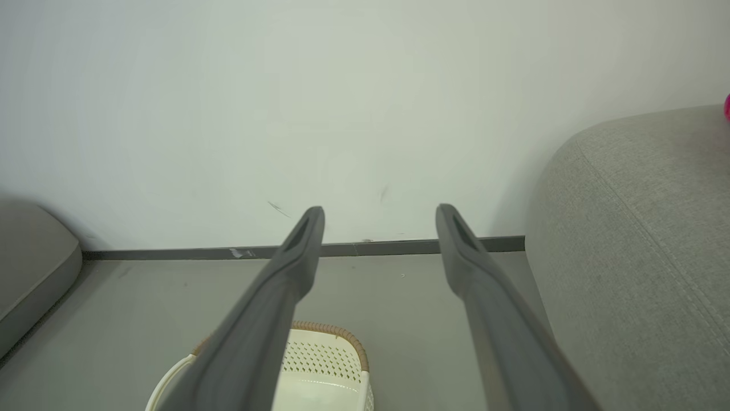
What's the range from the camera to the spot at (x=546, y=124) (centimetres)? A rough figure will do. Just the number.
42
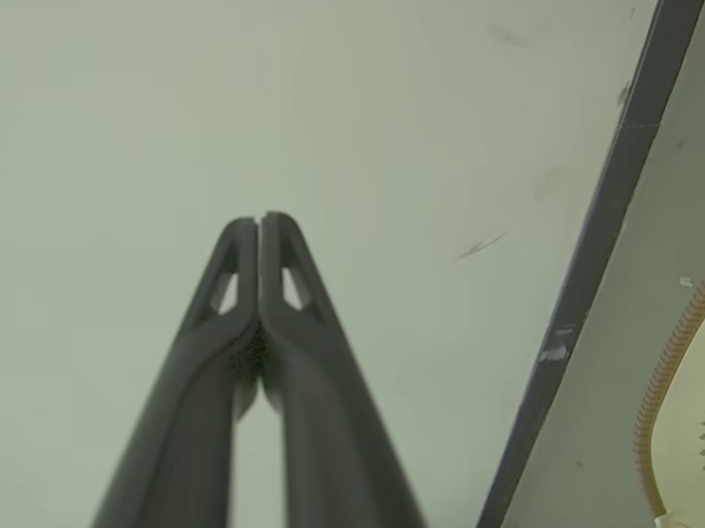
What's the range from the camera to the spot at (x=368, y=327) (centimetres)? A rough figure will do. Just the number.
79
